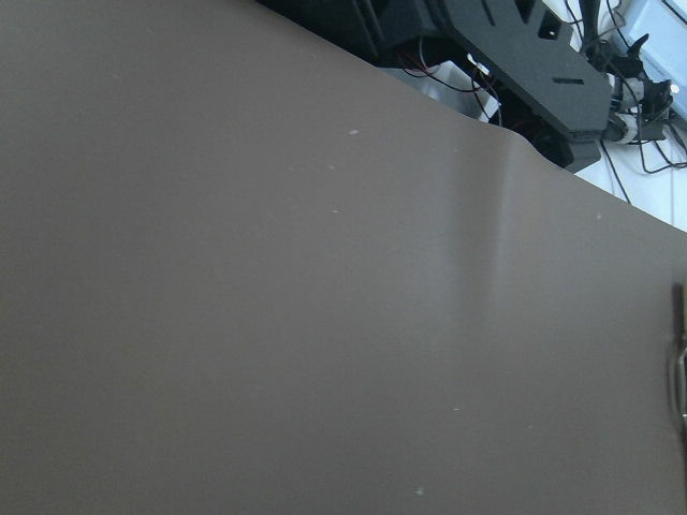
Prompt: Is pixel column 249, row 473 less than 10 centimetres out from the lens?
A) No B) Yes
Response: A)

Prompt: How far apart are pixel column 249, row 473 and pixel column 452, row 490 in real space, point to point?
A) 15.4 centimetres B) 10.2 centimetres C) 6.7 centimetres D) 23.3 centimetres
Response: A)

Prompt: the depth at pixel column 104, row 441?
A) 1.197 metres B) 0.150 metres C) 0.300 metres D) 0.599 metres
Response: C)

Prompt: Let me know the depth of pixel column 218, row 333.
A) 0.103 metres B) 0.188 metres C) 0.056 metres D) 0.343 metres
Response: D)

